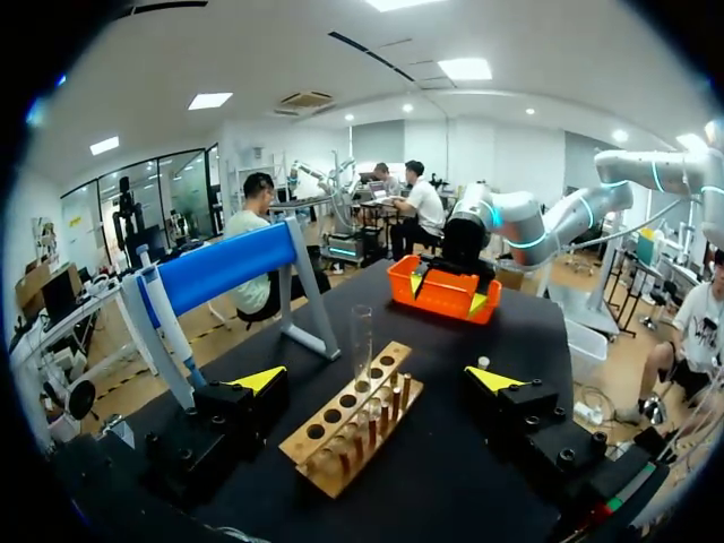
Need to know if the spot at (252, 103) is further from the camera than the spot at (267, 145). (Y/N) Answer: N
Which of the two, the spot at (359, 218) or the spot at (315, 387), is further from the camera? Answer: spot at (359, 218)
How far do you reckon the spot at (396, 91) is from the spot at (264, 157) in cm? Leave out the unit. Answer: 289
what is distance of the spot at (183, 369) to the camera
Use cm. Leave out the unit. Answer: 126
